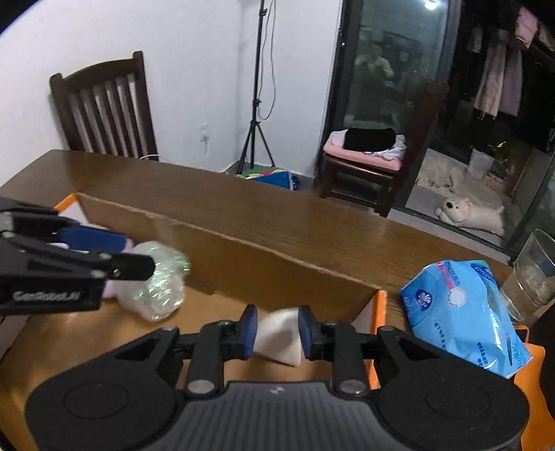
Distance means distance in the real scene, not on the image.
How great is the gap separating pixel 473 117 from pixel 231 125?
2671mm

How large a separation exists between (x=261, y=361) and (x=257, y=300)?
0.05 m

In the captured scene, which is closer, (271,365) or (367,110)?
(271,365)

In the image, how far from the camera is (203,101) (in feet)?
3.90

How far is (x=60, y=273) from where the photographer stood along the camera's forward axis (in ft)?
0.28

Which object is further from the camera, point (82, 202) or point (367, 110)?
point (367, 110)

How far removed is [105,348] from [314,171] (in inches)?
66.55

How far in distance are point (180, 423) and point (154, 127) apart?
1.20 m

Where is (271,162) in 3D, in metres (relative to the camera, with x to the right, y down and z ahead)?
(-0.052, -0.588, 1.648)

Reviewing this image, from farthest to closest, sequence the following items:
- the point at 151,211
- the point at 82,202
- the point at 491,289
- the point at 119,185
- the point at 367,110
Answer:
the point at 367,110, the point at 119,185, the point at 151,211, the point at 82,202, the point at 491,289

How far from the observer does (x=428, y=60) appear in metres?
1.02

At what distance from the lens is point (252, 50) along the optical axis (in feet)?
4.01

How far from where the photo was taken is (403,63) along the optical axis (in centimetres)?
110.6

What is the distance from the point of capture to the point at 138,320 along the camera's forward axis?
201 mm

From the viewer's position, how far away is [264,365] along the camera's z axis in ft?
0.62

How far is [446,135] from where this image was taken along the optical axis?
2.32m

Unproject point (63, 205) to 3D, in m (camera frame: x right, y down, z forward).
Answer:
(-0.235, -0.049, 0.205)

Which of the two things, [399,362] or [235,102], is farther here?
[235,102]

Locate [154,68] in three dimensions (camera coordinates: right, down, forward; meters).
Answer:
(-0.515, -0.756, 0.776)

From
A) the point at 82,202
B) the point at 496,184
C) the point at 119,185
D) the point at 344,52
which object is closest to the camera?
the point at 82,202

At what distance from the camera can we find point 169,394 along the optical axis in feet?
0.16

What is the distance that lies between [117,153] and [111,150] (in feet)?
0.10

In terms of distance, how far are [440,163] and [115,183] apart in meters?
2.88
